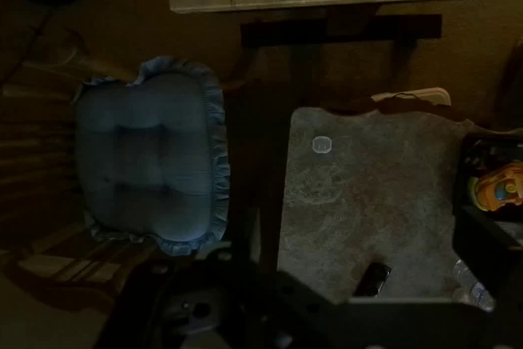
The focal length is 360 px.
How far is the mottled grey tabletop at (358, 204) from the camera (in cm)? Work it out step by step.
True span: about 36.0 cm
Opposite edges: (283, 198), (451, 213)
Span in pixels = sqrt((451 - 283)^2 + (213 - 198)^2) = 169 px
Depth = focal length * true span / span in pixels = 360 * 36.0 / 169 = 76.7 cm
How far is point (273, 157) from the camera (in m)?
1.38
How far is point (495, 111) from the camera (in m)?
1.29
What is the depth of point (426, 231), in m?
0.79
